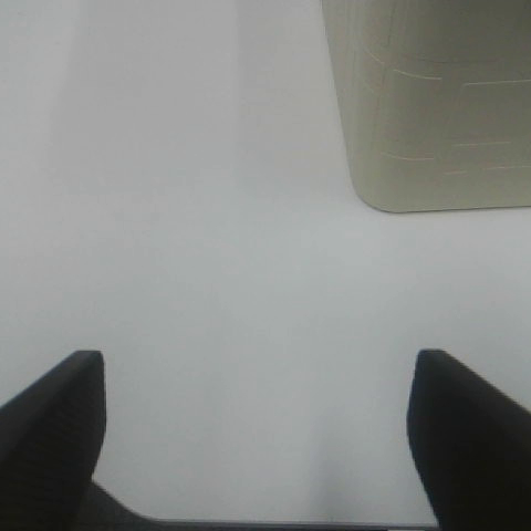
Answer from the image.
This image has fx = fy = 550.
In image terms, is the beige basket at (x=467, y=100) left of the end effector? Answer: no
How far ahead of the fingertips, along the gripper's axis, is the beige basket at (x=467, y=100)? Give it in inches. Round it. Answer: 9 in
